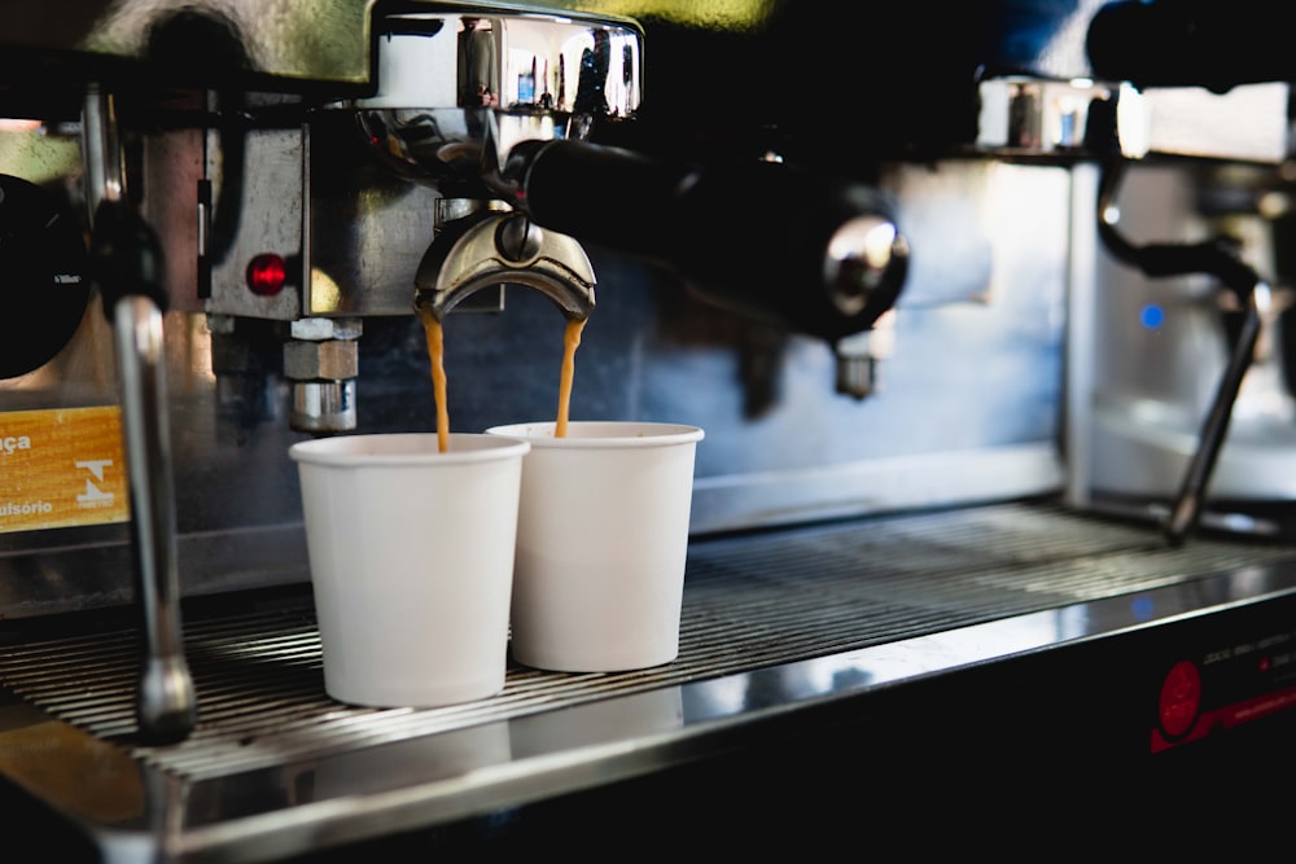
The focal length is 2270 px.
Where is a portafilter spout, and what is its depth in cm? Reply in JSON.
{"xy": [502, 262], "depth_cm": 62.9}
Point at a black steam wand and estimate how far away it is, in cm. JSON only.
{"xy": [144, 419], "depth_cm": 54.1}
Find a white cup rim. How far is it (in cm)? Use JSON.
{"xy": [405, 448], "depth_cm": 63.6}
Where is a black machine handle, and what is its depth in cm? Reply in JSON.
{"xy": [726, 229], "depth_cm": 52.1}
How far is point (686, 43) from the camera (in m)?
0.69
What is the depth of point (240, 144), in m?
0.67
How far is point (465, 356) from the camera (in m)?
0.78
